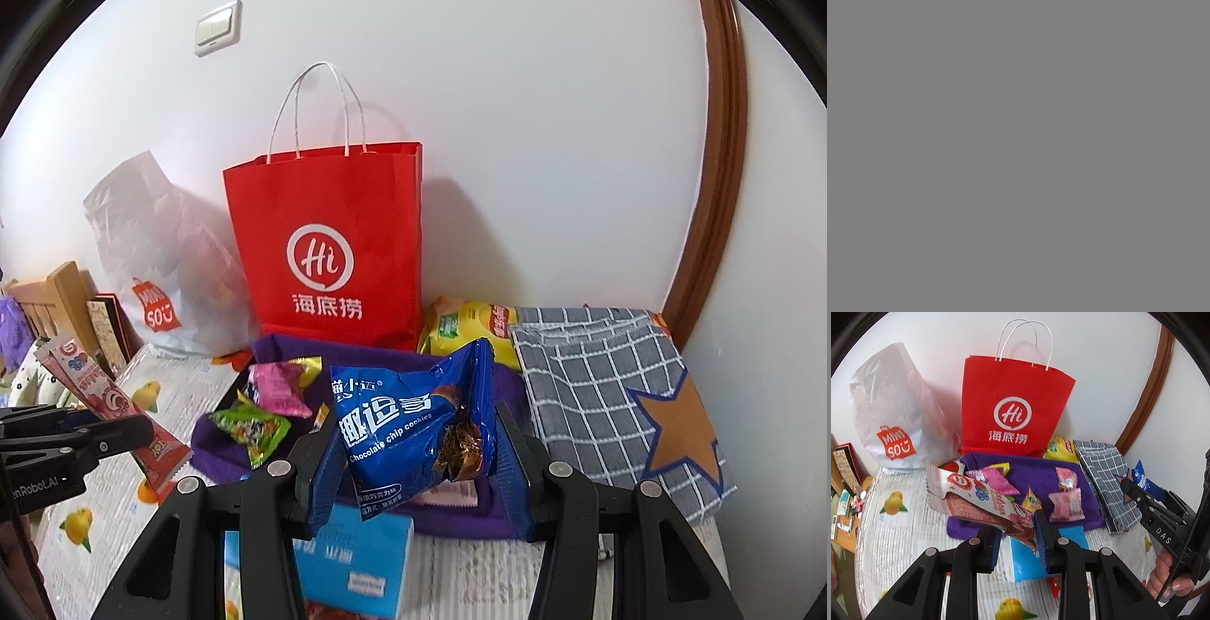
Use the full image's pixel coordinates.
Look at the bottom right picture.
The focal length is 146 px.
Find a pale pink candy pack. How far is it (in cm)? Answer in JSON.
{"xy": [1068, 506], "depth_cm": 32.3}
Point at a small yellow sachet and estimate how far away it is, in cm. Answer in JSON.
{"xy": [1031, 501], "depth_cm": 28.4}
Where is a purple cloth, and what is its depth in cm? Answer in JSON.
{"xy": [1039, 473], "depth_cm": 41.0}
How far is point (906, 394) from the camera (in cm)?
16.5
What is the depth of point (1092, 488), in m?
0.405
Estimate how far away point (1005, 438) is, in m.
0.351
